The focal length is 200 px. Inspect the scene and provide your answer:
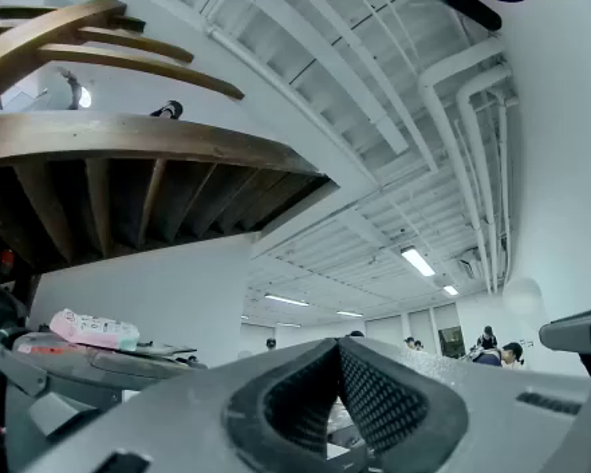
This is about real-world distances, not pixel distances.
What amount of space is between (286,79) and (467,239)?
10.390 ft

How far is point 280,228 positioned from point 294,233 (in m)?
0.169

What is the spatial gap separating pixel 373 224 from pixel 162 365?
240.7cm

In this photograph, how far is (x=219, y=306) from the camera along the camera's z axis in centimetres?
199.0

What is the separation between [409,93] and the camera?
3.556 feet

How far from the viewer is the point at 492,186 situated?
1441 millimetres

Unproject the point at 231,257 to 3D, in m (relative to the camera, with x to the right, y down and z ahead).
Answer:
(-0.709, 0.233, 2.228)

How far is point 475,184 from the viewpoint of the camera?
131.3 cm

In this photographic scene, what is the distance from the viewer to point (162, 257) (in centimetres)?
172.9

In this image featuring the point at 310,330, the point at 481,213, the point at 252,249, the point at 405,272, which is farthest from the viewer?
the point at 310,330

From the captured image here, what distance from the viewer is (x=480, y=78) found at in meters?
0.614

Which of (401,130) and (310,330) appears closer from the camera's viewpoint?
(401,130)

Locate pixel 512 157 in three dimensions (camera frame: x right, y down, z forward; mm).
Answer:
(1851, -724, 1089)

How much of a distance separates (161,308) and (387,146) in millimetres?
2323

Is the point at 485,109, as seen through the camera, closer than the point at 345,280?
Yes

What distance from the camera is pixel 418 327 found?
4.755m

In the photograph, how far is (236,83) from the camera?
99.4cm
